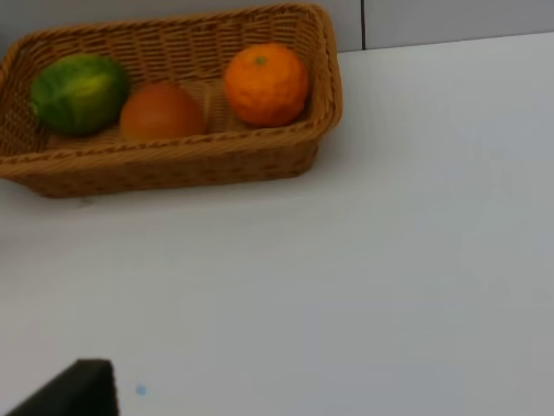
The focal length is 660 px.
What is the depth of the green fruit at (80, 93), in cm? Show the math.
Physical size ≈ 7.1 cm
Opposite edges: (80, 54), (80, 135)
Apparent size = 135 - 54 = 81 px
Distance from the camera = focal length × physical size / apparent size = 660 × 7.1 / 81 = 57.9 cm
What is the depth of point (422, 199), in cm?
54.3
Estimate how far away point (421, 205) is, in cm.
53.8
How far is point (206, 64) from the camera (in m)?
0.668
